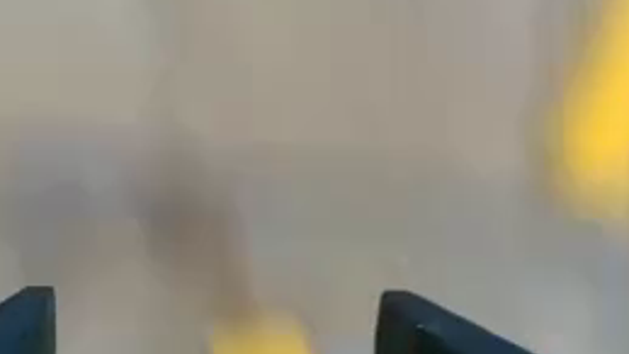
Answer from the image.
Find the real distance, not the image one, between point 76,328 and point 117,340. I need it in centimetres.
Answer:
approx 1.5 centimetres
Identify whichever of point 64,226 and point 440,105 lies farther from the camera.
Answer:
Point 440,105 sits farther back.
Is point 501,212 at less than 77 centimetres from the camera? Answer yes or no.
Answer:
Yes.
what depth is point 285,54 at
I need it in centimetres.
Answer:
I'd estimate 28.1 centimetres.
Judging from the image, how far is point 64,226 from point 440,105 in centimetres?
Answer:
Roughly 14.2 centimetres.
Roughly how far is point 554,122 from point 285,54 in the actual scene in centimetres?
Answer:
About 10.6 centimetres apart.
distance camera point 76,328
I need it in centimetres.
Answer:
Somewhere near 26.2 centimetres.
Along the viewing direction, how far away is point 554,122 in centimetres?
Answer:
Around 31.6 centimetres.
